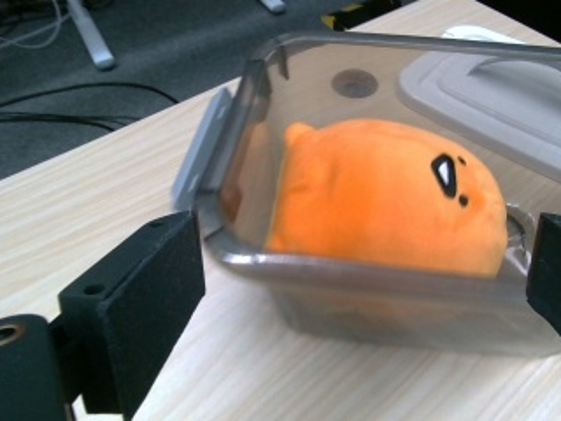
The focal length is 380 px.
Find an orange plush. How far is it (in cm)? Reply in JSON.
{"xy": [390, 197], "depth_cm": 18.8}
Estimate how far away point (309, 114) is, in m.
0.263
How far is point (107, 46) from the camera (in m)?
1.537
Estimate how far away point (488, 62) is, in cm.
23.3
